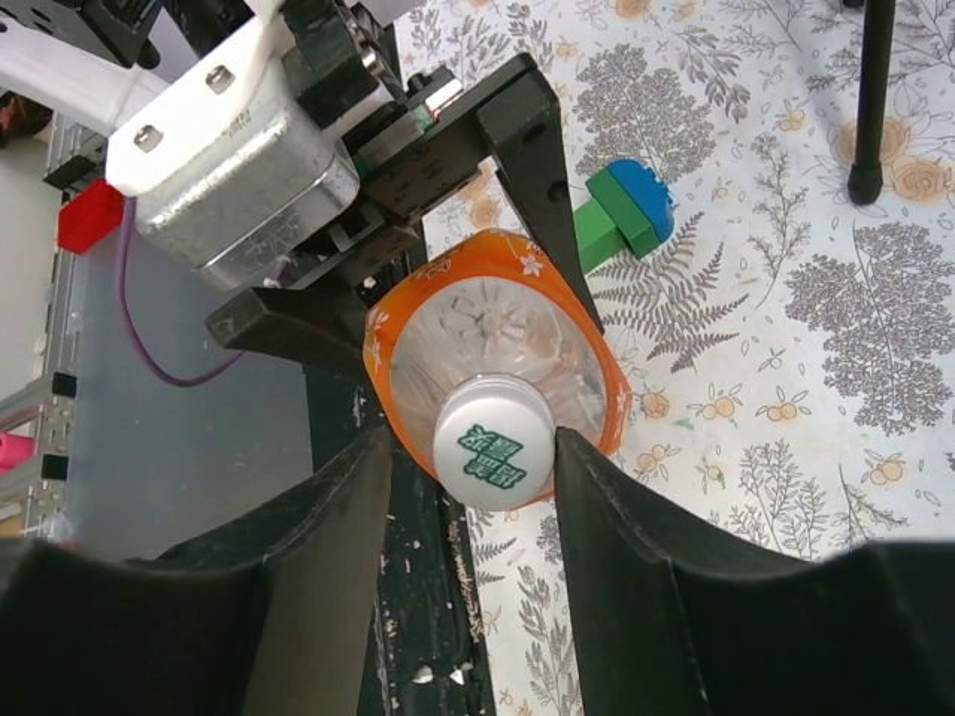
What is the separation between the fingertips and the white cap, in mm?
13 millimetres

